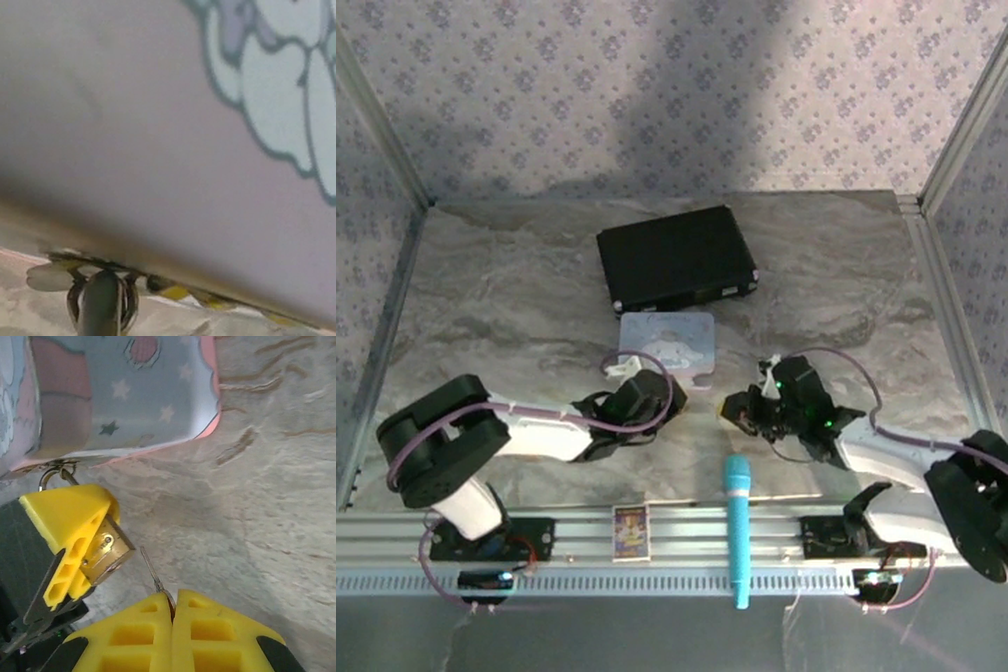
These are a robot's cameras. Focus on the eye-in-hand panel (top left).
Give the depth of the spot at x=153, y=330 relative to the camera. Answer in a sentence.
That's 5.7 in.
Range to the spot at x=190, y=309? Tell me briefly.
Looks like 6.3 in.
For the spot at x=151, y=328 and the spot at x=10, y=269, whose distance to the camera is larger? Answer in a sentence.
The spot at x=151, y=328 is further.
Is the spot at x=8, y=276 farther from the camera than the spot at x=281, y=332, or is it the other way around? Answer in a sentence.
It's the spot at x=281, y=332.
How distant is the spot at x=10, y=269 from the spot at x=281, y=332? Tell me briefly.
~5.4 in
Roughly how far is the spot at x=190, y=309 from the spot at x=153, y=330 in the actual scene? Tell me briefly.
About 0.7 in, straight-line.
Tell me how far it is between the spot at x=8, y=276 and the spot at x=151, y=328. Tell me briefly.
Straight line: 2.1 in.
